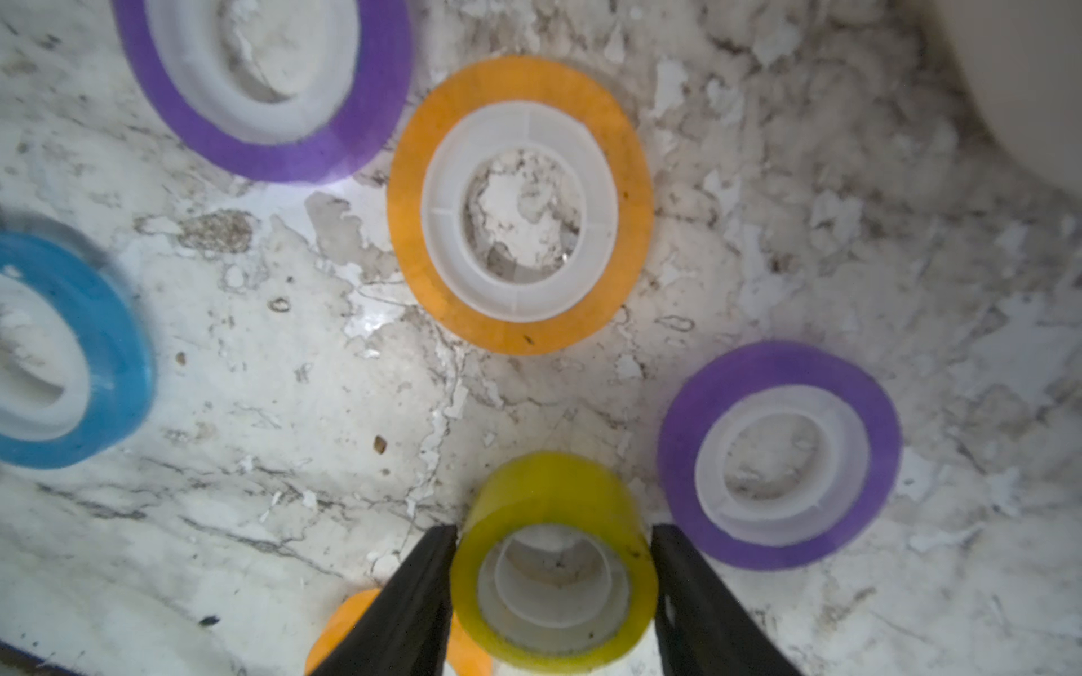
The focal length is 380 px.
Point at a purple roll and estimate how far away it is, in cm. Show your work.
Location: (775, 376)
Opposite edges: (671, 405), (880, 509)
Span in pixels = √((880 - 671)² + (509 - 405)²) = 233 px
Actual span ≈ 5.4 cm
Depth = focal length · actual span / span in pixels = 380 · 5.4 / 233 = 8.8 cm
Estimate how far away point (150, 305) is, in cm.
9.2
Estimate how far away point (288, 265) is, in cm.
8.8
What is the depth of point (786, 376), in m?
0.08
